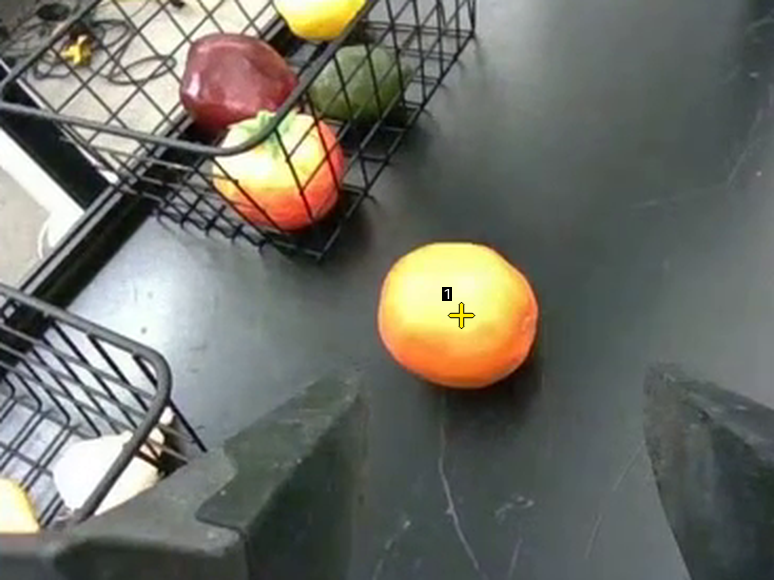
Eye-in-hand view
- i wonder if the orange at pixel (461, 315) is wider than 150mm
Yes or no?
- No.
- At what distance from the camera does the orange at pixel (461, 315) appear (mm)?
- 308mm.
